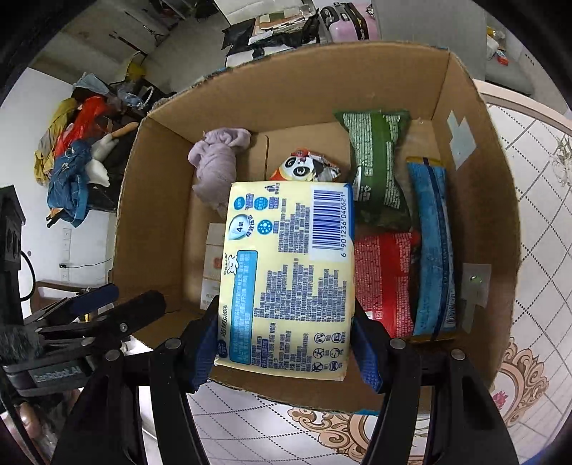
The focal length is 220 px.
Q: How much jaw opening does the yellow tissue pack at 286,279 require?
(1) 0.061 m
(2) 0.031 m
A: 1
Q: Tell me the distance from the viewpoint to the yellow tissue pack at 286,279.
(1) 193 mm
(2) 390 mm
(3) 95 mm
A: 3
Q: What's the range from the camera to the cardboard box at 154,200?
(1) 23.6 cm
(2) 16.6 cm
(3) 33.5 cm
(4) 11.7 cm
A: 1
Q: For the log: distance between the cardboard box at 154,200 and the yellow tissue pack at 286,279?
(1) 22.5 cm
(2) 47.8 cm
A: 1
